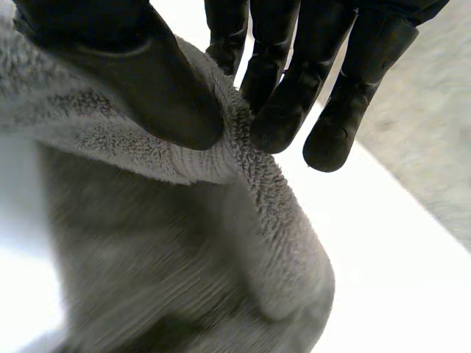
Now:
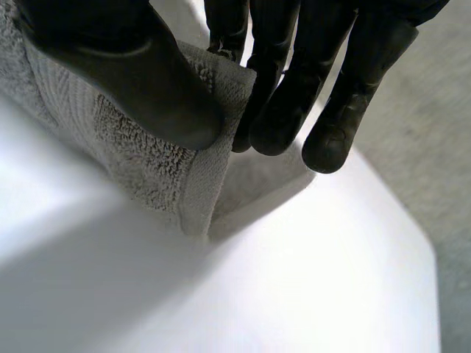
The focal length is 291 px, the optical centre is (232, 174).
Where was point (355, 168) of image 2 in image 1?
[420, 222]
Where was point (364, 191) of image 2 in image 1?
[433, 249]
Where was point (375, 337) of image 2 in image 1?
out of view
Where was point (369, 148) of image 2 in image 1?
[432, 200]
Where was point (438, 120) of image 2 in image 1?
out of view
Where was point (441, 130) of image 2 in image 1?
out of view
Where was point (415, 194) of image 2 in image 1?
out of view
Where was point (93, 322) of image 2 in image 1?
out of view
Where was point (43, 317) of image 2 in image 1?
out of view
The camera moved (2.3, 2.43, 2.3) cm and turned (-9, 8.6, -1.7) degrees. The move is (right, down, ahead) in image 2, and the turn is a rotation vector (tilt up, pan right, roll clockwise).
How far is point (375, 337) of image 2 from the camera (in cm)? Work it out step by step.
Match in image 1: out of view, so can't triangulate
Estimated depth ≈ 32.5 cm
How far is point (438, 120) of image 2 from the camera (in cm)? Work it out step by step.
Match in image 1: out of view, so can't triangulate
Estimated depth ≈ 56.7 cm
